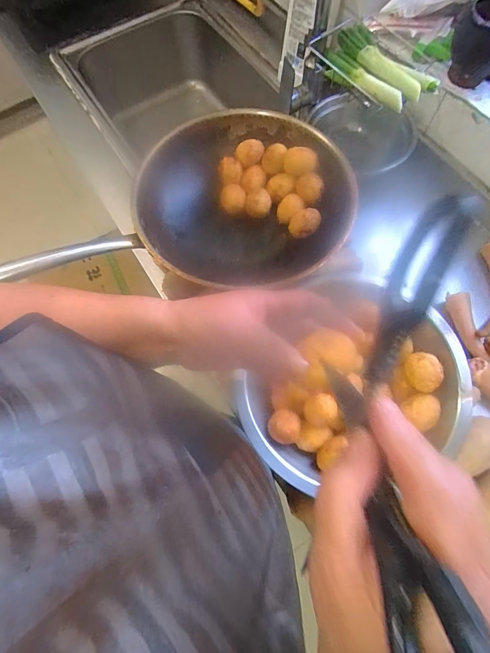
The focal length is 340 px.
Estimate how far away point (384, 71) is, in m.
0.529
